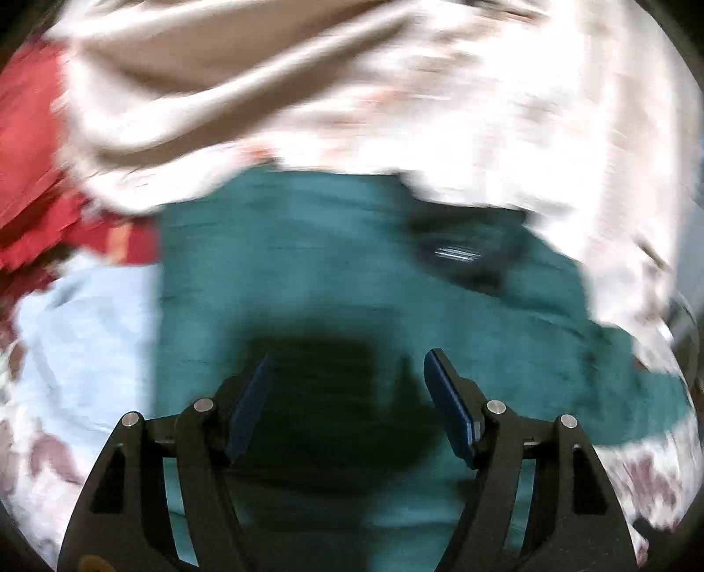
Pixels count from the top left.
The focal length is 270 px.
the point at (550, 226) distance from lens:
0.29 m
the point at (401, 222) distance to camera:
0.21 m
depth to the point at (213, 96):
0.18 m
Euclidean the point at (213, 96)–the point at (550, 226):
0.43 m
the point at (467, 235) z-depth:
0.24 m
